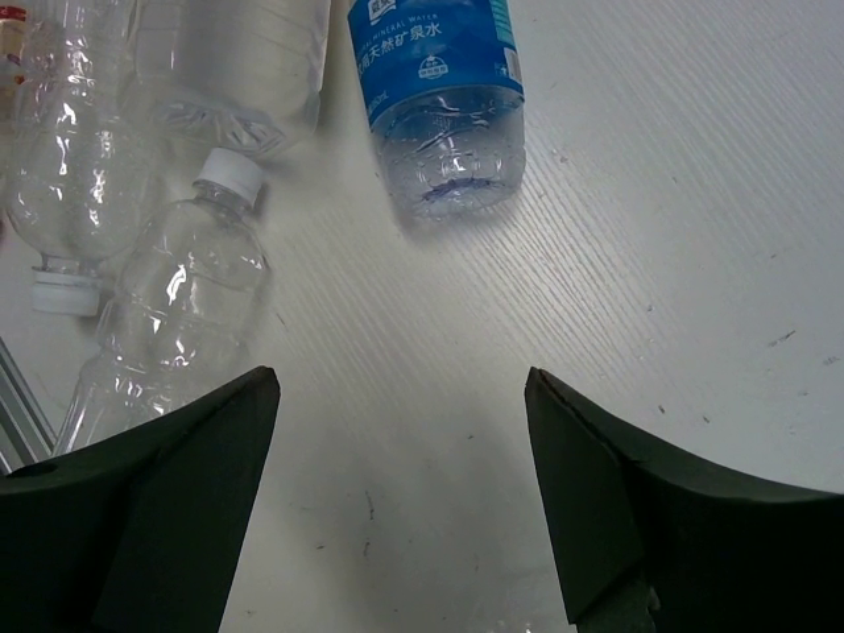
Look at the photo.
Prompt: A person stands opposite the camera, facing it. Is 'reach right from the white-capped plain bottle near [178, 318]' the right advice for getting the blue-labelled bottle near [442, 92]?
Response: No

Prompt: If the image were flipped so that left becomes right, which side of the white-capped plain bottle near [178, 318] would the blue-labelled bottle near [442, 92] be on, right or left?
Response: Left

